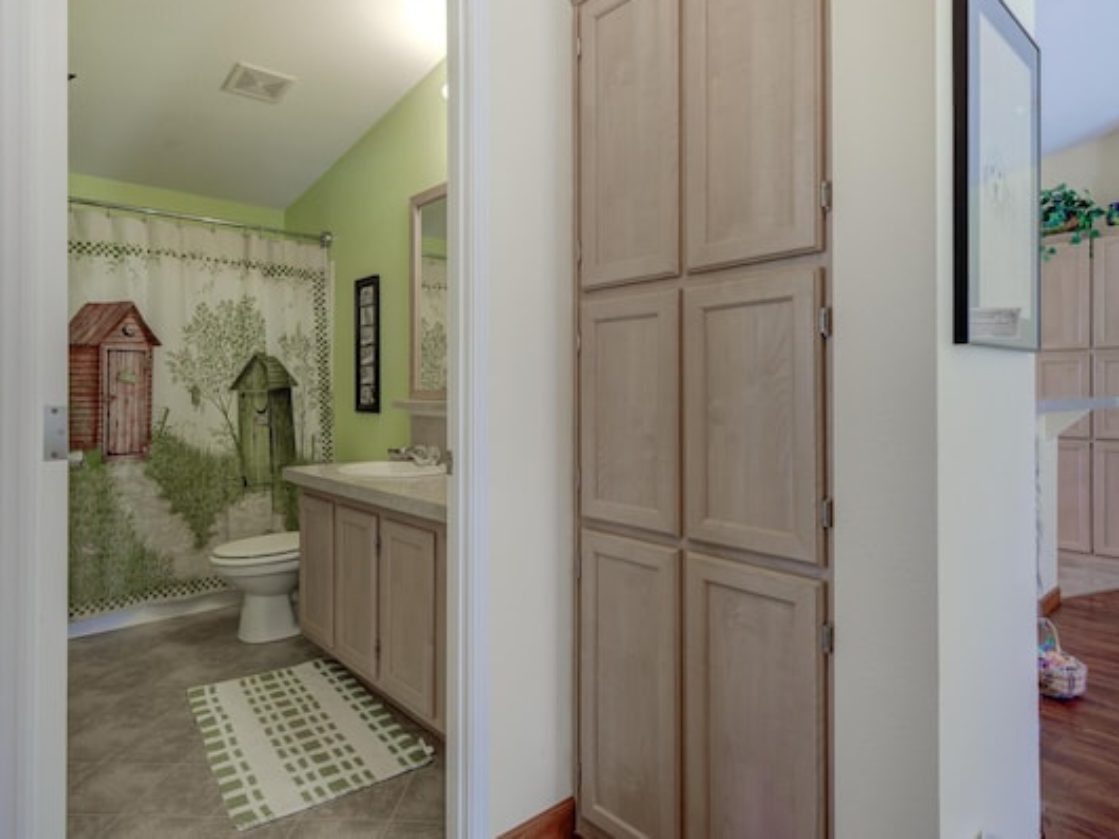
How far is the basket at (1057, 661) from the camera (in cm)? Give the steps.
Edges: (1048, 618), (1048, 698)
Actual size ~ 29.7 cm
Apparent size = 698 - 618 = 80 px
Focal length ~ 650 px
Distance from the camera = focal length * actual size / apparent size = 650 * 29.7 / 80 = 241.3 cm
